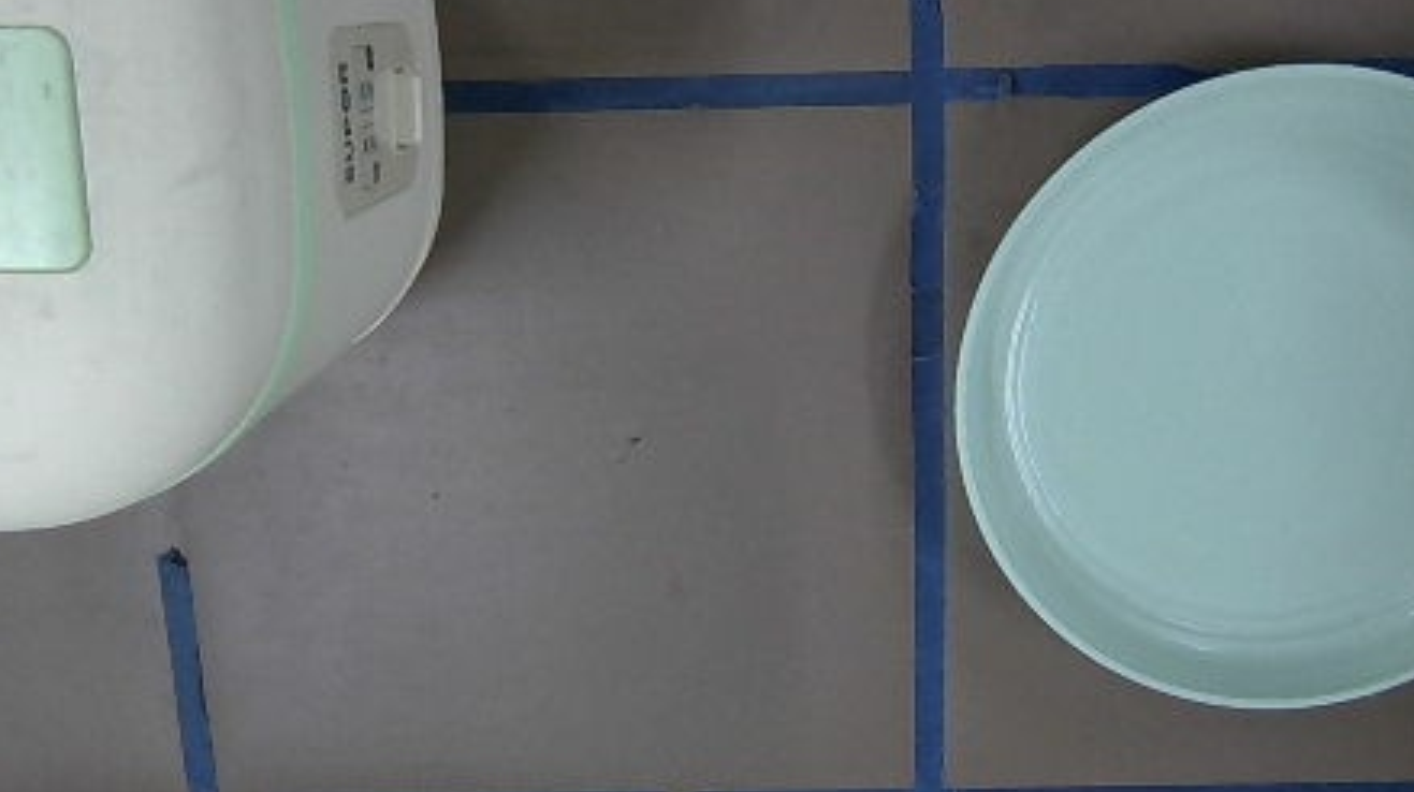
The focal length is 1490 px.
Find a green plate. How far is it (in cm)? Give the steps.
Position in the image: (1293, 358)
Edge pixels: (1291, 69), (1291, 706)
Size in pixels = 706 - 69 = 637 px
True size: about 20.0 cm
Distance from the camera = focal length * true size / size in pixels = 1490 * 20.0 / 637 = 46.8 cm
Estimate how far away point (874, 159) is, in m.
0.455
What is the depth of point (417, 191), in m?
0.399
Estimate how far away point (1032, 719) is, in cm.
49.7
